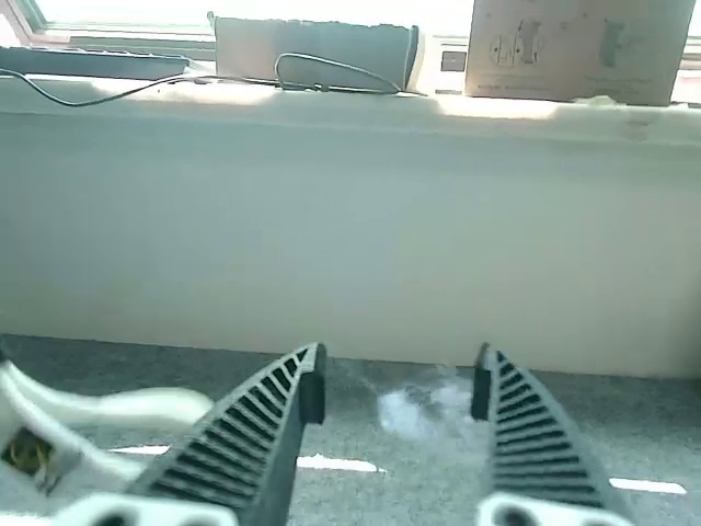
Query: checking depth order, pixel <243, 306> or pixel <664, 473> nearer the camera?
A. pixel <664, 473> B. pixel <243, 306>
Result: A.
Query: What distance separates the box at pixel <575, 49> from pixel <225, 412>?
A. 42.5 centimetres B. 181.5 centimetres C. 68.9 centimetres D. 111.8 centimetres
Result: A.
Query: As seen in the photo, which lies farther from the camera: the box at pixel <575, 49> or pixel <176, 363>?
A. the box at pixel <575, 49> B. pixel <176, 363>
Result: B.
Query: How much distance separates the camera from the pale wall at pixel <351, 219>?
A. 31.5 centimetres B. 47.6 centimetres C. 20.9 centimetres
Result: B.
Query: From where this photo was taken, how far away is pixel <106, 64>?
A. 24.3 centimetres B. 42.6 centimetres
Result: B.
Query: From where this photo was taken, how far away is pixel <246, 265>?
A. 50.2 centimetres B. 30.0 centimetres
Result: A.
Query: Estimate depth: pixel <225, 412>.
A. 10.4 centimetres B. 4.5 centimetres C. 6.8 centimetres D. 15.8 centimetres
Result: A.
